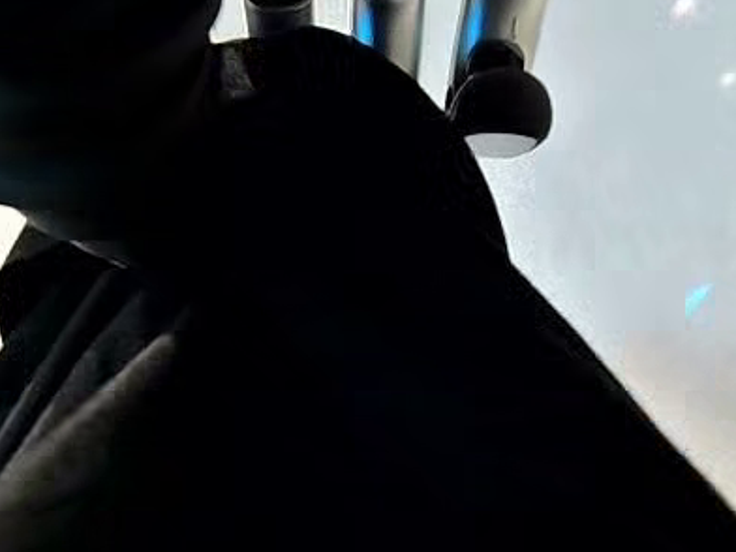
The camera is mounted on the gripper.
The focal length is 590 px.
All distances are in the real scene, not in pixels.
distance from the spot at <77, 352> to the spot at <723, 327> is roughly 449 mm
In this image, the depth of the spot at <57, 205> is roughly 74 mm.
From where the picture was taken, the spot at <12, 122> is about 61 mm away.
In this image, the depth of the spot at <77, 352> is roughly 87 mm.
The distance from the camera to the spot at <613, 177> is 457 mm.
